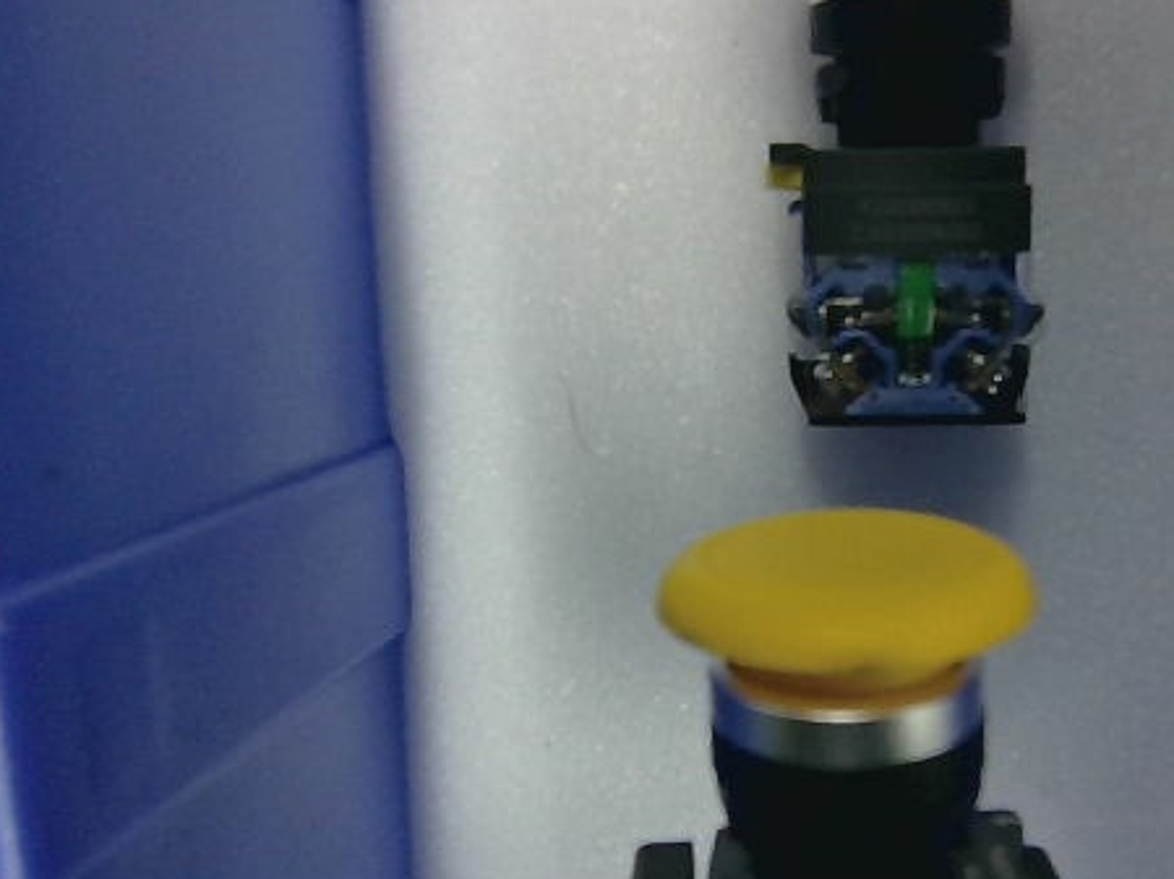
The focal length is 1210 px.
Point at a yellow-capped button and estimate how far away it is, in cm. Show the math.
Location: (859, 598)
Endpoints: (661, 601), (1037, 601)
Apparent size = 1037 - 661 = 376 px
Actual size: about 4.5 cm
Distance = focal length * actual size / apparent size = 1210 * 4.5 / 376 = 14.5 cm
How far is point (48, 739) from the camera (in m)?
0.116
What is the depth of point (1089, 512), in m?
0.207
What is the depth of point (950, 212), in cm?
17.0
